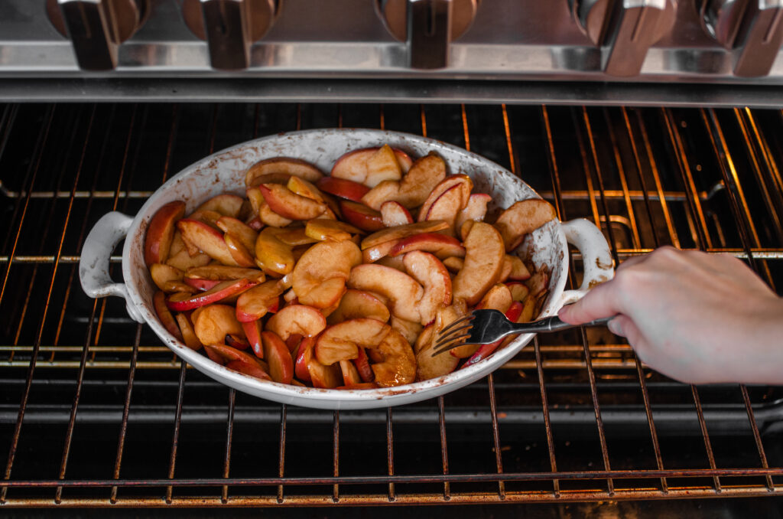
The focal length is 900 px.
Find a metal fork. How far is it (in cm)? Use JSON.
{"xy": [496, 328], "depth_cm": 58.6}
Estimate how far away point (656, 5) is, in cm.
50.5
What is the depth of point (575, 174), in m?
0.873
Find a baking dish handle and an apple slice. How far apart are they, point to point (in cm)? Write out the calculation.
Baking dish handle: pixel (102, 258), depth ≈ 63.8 cm
Apple slice: pixel (210, 295), depth ≈ 61.1 cm
Difference in the image plane ≈ 8.7 cm
Depth difference = 63.8 - 61.1 = 2.7 cm
Distance = √(difference in the image plane² + depth difference²) = √(8.7² + 2.7²) = 9.1 cm
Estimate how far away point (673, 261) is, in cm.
50.5
